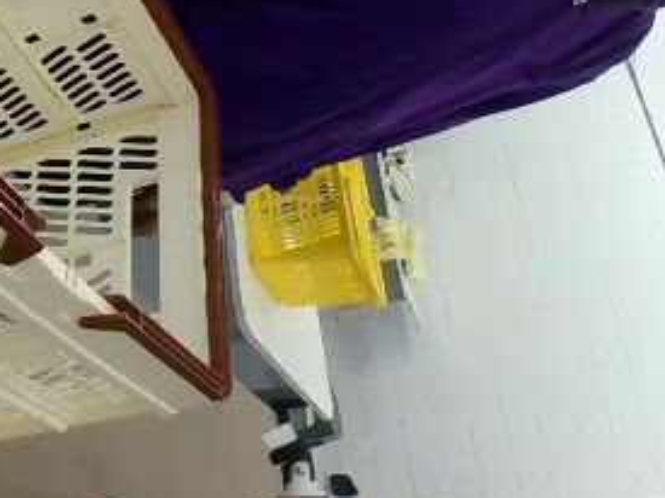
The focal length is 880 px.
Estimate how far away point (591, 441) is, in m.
4.50
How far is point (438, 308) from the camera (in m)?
4.89
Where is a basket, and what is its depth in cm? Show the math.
Position in the image: (313, 230)
Opposite edges: (249, 252), (371, 232)
Size in the image = sqrt((371 - 249)^2 + (252 - 232)^2) = 124 px
Actual size: about 21.1 cm
Depth = focal length * actual size / size in the image = 880 * 21.1 / 124 = 149.7 cm
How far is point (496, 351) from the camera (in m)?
4.75
